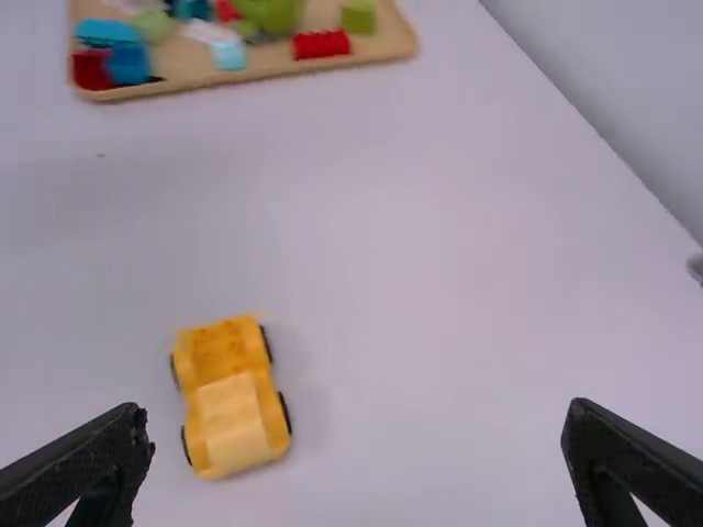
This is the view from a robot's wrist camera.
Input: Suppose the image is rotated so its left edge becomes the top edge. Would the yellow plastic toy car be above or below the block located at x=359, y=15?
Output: above
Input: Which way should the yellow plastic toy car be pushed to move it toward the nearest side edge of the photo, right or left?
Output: left
